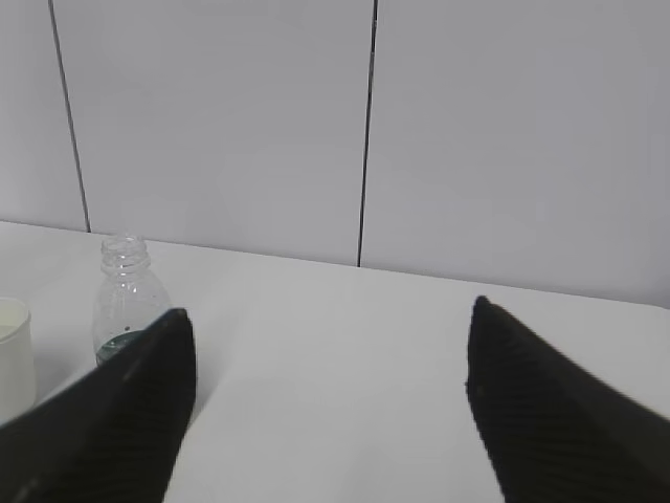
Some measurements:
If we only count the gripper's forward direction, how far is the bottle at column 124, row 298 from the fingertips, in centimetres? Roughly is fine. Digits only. 22
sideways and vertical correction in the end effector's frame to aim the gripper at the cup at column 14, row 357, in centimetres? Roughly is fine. 26 left, 19 down
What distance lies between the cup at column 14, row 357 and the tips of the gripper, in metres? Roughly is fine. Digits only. 0.41
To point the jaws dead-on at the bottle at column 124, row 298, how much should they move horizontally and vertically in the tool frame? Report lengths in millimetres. 145 left, 122 down
